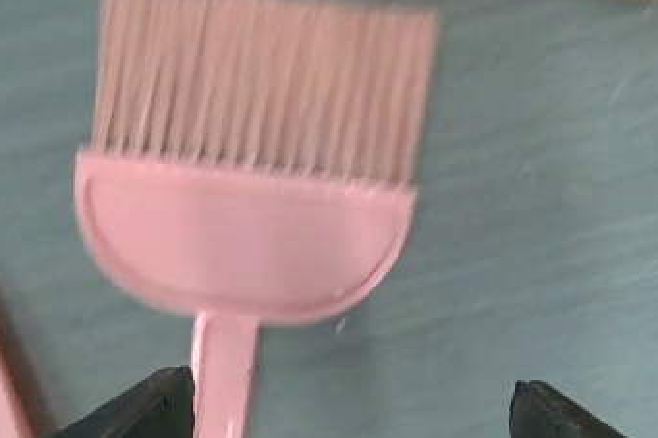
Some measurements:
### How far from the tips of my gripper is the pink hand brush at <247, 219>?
134 mm

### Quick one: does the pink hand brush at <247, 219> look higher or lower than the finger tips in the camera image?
higher

